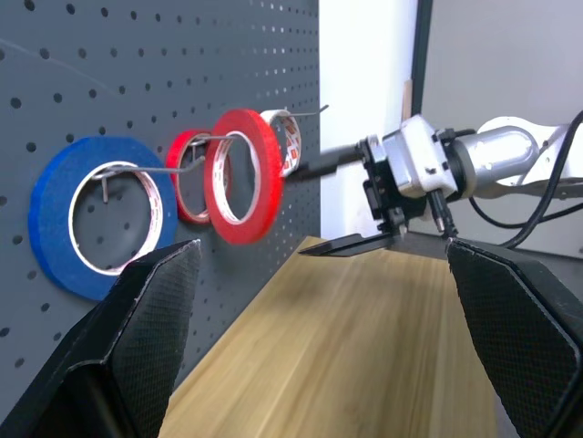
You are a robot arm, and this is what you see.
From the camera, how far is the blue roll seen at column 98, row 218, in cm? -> around 24.1 cm
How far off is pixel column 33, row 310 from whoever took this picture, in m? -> around 0.211 m
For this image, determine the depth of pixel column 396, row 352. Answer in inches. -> around 15.1 in
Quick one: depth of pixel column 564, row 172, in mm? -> around 297 mm
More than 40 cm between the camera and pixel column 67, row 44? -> no
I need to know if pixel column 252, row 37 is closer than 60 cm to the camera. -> yes
